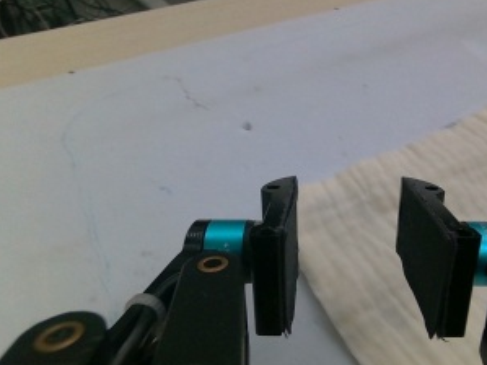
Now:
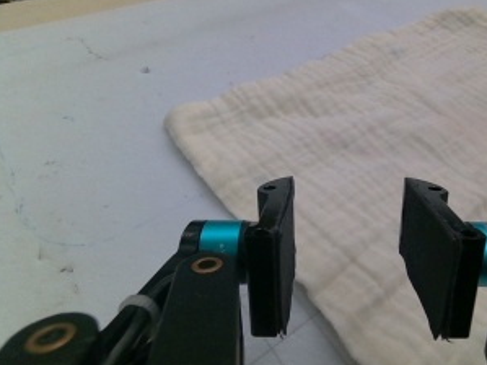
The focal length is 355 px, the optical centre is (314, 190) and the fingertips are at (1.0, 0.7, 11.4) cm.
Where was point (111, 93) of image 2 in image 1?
[210, 157]
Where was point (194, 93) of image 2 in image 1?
[302, 163]
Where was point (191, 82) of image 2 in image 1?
[298, 147]
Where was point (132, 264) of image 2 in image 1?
out of view
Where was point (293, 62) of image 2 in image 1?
[415, 128]
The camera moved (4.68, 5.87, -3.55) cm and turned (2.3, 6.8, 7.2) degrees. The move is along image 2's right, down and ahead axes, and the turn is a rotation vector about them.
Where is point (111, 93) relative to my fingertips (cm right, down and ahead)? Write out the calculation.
Same point in image 1: (210, 157)
Lens distortion: small
Without the rotation = (210, 157) rotated by (-2.3, -6.8, -7.2) degrees = (160, 187)
Disparity in y = 187 − 93 = 94 px
Pixels from centre = 187 − 190 = -3 px
Depth = (focal length × move down − pixels from centre × move ahead) / disparity = (355 × 5.87 − (-3) × (-3.55)) / 94 = (2083.85 − 10.65) / 94 = 2073.2 / 94 = 22.1 cm
Right of the camera = (x − centre x) × depth / focal length = (111 − 314) × 22.1 / 355 = -12.6 cm
Down from the camera = (y − centre y) × depth / focal length = (93 − 190) × 22.1 / 355 = -6.0 cm
From the fingertips = (right, down, depth) − fingertips = (-12.6, -6.0, 22.1) − (1.0, 0.7, 11.4) = (-13.6, -6.7, 10.7) cm
Between the fingers? no
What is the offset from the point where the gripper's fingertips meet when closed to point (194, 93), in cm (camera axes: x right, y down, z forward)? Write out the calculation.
Same point in image 1: (302, 163)
Lens distortion: small
Without the rotation = (302, 163) rotated by (-2.3, -6.8, -7.2) degrees = (257, 181)
Disparity in y = 181 − 93 = 88 px
Pixels from centre = 181 − 190 = -9 px
Depth = (focal length × move down − pixels from centre × move ahead) / disparity = (355 × 5.87 − (-9) × (-3.55)) / 88 = (2083.85 − 31.95) / 88 = 2051.9 / 88 = 23.3 cm
Right of the camera = (x − centre x) × depth / focal length = (194 − 314) × 23.3 / 355 = -7.9 cm
Down from the camera = (y − centre y) × depth / focal length = (93 − 190) × 23.3 / 355 = -6.4 cm
From the fingertips = (right, down, depth) − fingertips = (-7.9, -6.4, 23.3) − (1.0, 0.7, 11.4) = (-8.9, -7.1, 11.9) cm
Between the fingers? no
